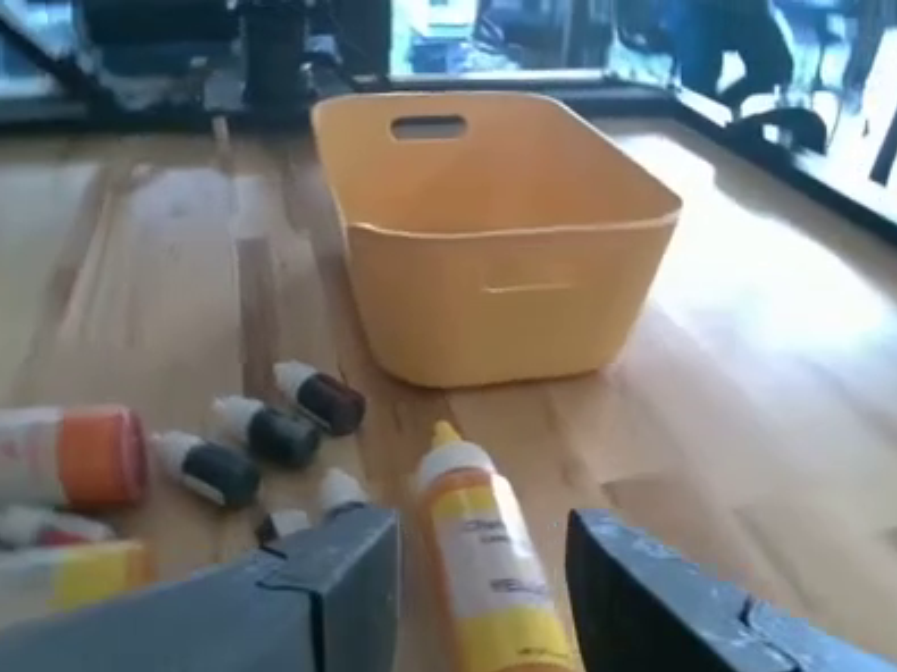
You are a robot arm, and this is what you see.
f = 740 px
Query: Is the yellow bottle within 1 inch of the gripper's line of approach? Reply YES or NO.
Result: NO.
Query: How far past the fingertips, in the pointing direction, is the yellow bottle?
Result: 2.8 inches.
